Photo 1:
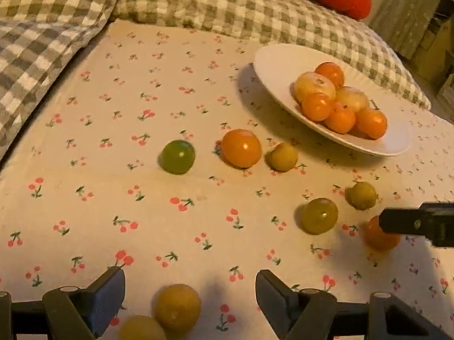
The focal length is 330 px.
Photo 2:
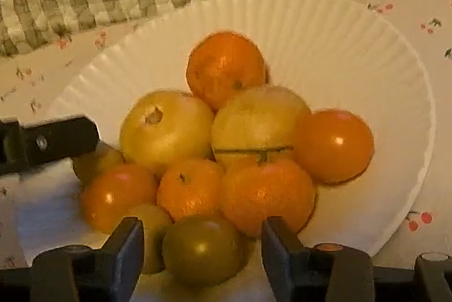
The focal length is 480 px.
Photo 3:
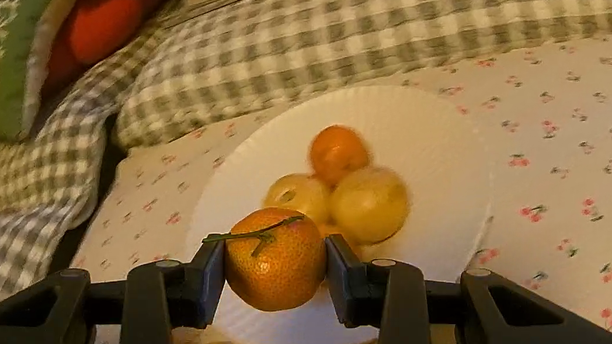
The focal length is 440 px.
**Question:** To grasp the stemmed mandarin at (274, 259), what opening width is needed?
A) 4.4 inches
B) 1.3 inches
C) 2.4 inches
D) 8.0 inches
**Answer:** B) 1.3 inches

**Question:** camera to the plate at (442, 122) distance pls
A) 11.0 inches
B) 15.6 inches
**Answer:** A) 11.0 inches

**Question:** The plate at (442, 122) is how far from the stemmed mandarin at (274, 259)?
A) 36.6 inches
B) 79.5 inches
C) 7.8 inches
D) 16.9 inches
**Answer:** C) 7.8 inches

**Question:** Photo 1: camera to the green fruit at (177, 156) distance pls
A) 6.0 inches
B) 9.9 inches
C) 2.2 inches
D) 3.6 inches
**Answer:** B) 9.9 inches

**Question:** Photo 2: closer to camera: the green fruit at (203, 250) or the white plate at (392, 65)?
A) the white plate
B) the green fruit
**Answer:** B) the green fruit

